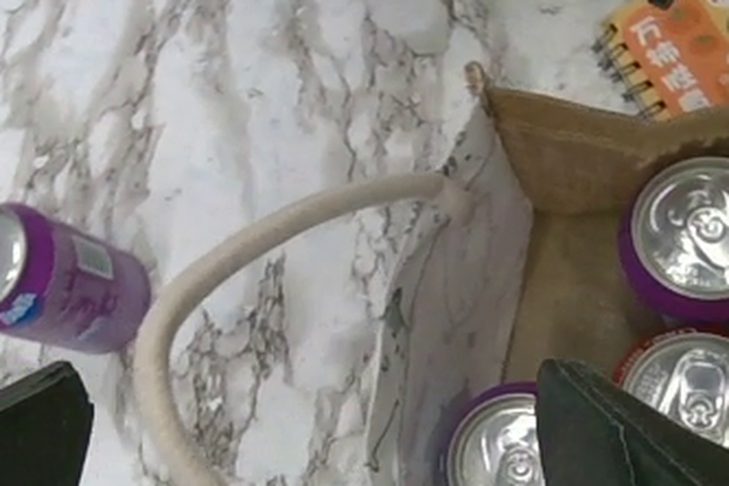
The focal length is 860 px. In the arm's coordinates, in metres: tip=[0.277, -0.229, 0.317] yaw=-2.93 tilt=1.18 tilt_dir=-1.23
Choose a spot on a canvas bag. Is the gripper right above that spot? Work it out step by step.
Canvas bag: pixel (506, 283)
Where the gripper would land: (484, 457)
Gap right in the image ≈ 0.002 m
Gap up in the image ≈ 0.087 m
Image right, in the arm's axes = (cos(yaw), sin(yaw)) = (cos(-2.93), sin(-2.93)) = (-0.978, -0.210)
Image up, in the arm's axes = (-sin(yaw), cos(yaw)) = (0.210, -0.978)
Move = gap right × image right + gap up × image up = 0.002 × (-0.978, -0.210) + 0.087 × (0.210, -0.978) = (0.016, -0.086) m
New position = tip + move = (0.277, -0.229) + (0.016, -0.086) = (0.293, -0.315) m
Distance to move = √(0.016² + (-0.086)²) = 0.087 m
Lined up (within 0.02 m)? 0.087 ≥ 0.02, so no
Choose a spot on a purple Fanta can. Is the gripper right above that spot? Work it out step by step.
Purple Fanta can: pixel (20, 272)
Where the gripper would land: (484, 457)
Gap right in the image ≈ -0.212 m
Gap up in the image ≈ 0.092 m
Image right, in the arm's axes = (cos(yaw), sin(yaw)) = (cos(-2.93), sin(-2.93)) = (-0.978, -0.210)
Image up, in the arm's axes = (-sin(yaw), cos(yaw)) = (0.210, -0.978)
Move = gap right × image right + gap up × image up = -0.212 × (-0.978, -0.210) + 0.092 × (0.210, -0.978) = (0.227, -0.045) m
New position = tip + move = (0.277, -0.229) + (0.227, -0.045) = (0.504, -0.274) m
Distance to move = √(0.227² + (-0.045)²) = 0.231 m
Lined up (within 0.02 m)? 0.231 ≥ 0.02, so no
